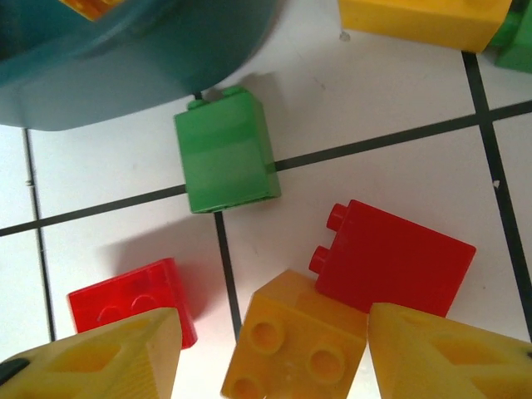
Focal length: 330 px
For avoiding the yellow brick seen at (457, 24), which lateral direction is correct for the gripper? left
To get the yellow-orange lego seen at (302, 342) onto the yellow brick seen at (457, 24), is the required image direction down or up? up
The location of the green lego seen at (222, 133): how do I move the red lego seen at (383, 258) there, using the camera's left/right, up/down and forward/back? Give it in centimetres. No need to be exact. left: 5 cm, then up: 4 cm, then forward: 2 cm
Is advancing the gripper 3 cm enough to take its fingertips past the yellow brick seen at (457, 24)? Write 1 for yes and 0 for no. 0
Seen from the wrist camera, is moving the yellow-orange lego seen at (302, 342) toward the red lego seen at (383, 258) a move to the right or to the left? right
